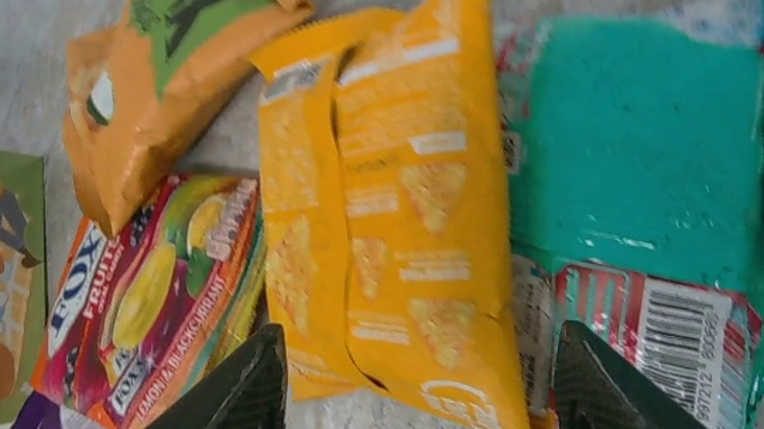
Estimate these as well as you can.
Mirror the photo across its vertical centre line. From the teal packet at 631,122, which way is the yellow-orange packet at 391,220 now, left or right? right
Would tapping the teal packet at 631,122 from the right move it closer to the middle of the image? yes
